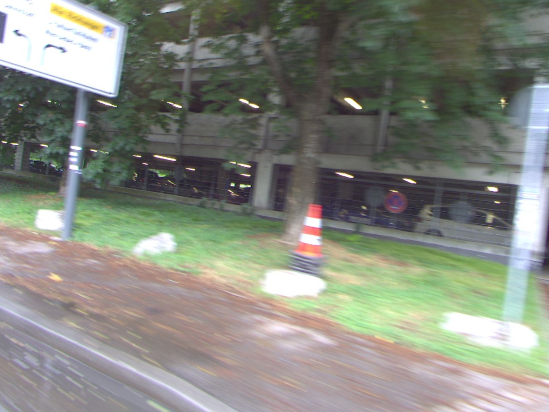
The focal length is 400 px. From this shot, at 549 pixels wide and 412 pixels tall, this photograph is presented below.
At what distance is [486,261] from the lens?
9.73m

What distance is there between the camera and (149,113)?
38.7 ft

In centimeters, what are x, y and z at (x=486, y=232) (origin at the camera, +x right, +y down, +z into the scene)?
(791, 94, 1491)

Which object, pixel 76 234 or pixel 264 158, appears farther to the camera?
pixel 264 158

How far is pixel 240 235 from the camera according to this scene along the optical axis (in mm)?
8996

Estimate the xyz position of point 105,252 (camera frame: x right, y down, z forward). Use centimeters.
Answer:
(-287, 75, 696)

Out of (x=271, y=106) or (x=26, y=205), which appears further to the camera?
(x=26, y=205)

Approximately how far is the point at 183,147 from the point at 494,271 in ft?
38.3

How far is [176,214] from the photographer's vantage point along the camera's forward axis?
38.9 feet

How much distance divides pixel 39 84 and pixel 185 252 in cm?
664

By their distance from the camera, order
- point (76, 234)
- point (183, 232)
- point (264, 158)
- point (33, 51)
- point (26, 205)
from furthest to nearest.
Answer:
point (264, 158), point (26, 205), point (183, 232), point (76, 234), point (33, 51)

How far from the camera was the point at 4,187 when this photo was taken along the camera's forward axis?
15.2 metres

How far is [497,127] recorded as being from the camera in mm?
8183

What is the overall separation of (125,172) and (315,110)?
20.1ft

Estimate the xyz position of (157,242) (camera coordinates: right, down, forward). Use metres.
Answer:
(-2.02, 0.60, 7.04)

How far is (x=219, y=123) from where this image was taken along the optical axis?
14987 millimetres

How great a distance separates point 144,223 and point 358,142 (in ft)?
21.2

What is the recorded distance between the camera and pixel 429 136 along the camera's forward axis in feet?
36.2

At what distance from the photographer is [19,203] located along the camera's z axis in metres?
10.8

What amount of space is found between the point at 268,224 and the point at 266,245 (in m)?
3.87

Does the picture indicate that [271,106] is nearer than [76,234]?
No

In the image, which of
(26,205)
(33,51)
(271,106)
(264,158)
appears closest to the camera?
(33,51)

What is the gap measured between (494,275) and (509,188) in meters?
3.44
